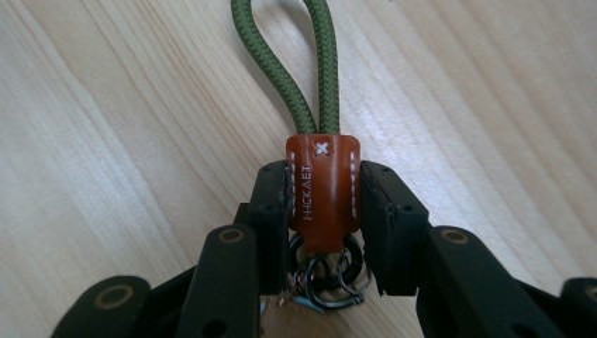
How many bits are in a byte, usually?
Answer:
Eight bits.
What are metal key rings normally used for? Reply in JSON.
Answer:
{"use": "holding keys together"}
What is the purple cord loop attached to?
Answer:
The cord is green, not purple; it's attached to a brown leather-like piece.
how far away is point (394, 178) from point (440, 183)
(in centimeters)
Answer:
4.1 centimetres.
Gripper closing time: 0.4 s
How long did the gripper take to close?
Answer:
0.4 s
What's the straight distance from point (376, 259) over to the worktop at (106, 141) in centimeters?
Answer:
11.1 centimetres.
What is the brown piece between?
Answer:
The two black gripper jaws.
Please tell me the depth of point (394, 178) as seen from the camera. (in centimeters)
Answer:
8.7 centimetres.
